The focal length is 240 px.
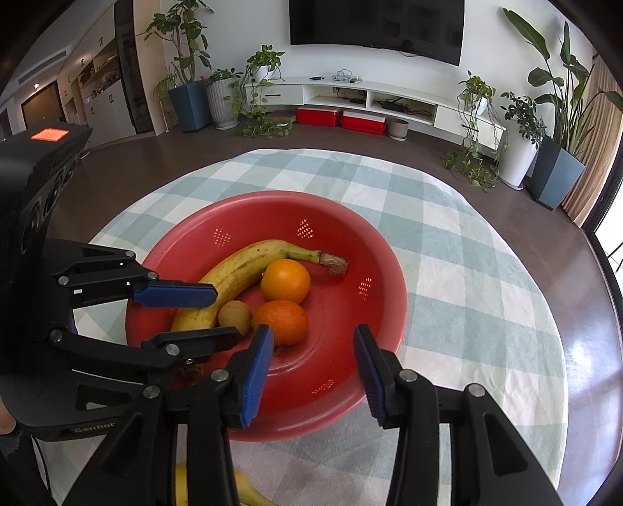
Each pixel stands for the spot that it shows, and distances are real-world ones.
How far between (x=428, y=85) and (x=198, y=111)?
2.067m

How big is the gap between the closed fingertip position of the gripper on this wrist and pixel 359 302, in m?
0.060

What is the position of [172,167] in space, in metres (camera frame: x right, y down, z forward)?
(-1.066, -0.782, 1.469)

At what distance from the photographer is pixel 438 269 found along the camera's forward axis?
22.3cm

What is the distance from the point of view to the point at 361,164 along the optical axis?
35.4cm

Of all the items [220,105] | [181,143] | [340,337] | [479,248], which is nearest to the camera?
[340,337]

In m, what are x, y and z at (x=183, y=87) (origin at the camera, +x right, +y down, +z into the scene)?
(-1.181, -1.684, 1.469)

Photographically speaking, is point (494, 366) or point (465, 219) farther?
point (465, 219)

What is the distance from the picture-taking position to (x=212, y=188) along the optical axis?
1.039 ft

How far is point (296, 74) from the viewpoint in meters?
1.548

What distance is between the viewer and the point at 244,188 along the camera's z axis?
314 mm

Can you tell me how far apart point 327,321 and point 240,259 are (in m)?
0.089

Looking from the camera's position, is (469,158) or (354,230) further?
(469,158)

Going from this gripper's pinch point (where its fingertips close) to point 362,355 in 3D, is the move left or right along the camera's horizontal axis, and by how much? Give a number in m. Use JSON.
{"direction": "right", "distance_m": 0.020}

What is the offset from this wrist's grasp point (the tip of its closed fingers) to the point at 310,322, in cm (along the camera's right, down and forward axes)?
(-0.3, 0.5, 6.1)

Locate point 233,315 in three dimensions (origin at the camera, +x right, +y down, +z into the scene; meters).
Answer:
(-0.056, 0.033, 0.163)

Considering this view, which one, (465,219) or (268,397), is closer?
(268,397)

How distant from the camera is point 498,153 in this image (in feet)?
4.002

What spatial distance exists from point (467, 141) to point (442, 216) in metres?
1.596

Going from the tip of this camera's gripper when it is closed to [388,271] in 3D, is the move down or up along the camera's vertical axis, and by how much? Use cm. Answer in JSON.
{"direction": "up", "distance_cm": 3.6}

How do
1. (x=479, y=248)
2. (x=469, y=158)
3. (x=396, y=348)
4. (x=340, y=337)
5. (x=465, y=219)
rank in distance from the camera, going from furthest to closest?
(x=469, y=158) → (x=465, y=219) → (x=479, y=248) → (x=340, y=337) → (x=396, y=348)

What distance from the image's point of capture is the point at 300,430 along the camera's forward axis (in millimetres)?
94

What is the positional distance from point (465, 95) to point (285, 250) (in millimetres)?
1732

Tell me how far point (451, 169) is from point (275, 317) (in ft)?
5.544

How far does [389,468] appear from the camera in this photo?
0.379 feet

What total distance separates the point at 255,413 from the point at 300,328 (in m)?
0.089

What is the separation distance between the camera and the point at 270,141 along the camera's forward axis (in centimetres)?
155.5
